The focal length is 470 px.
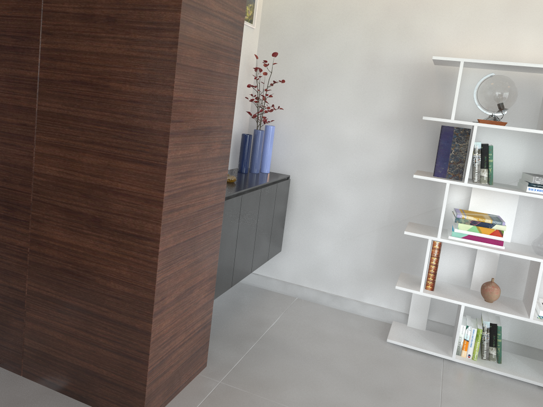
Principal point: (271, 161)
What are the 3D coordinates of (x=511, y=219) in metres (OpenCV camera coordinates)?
(1.50, 0.36, 2.94)

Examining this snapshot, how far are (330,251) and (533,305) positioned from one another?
4.31ft

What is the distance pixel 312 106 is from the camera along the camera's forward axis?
133 inches

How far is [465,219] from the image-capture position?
2816 millimetres

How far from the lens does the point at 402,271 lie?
3241 millimetres

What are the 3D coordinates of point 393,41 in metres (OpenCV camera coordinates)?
(0.82, -0.81, 3.15)

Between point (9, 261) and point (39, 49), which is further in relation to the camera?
point (9, 261)

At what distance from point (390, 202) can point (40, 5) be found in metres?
2.39

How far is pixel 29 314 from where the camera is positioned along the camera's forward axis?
7.19ft

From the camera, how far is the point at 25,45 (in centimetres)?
208

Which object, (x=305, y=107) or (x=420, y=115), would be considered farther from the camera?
(x=305, y=107)

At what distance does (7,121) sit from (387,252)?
246 cm

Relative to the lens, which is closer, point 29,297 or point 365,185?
point 29,297

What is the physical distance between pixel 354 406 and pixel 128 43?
2.00 metres

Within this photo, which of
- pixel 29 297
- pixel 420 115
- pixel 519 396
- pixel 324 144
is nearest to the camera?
pixel 29 297

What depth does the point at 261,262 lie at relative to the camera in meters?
3.16

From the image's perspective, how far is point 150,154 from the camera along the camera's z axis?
188 centimetres

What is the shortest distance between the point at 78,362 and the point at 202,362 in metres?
0.63

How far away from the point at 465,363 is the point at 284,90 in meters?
2.14

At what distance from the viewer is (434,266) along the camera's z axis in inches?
115

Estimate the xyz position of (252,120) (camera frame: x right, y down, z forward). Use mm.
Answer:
(-148, -314, 3571)

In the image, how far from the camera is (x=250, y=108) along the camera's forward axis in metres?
3.56

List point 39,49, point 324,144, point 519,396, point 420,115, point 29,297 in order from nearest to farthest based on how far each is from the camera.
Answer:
1. point 39,49
2. point 29,297
3. point 519,396
4. point 420,115
5. point 324,144
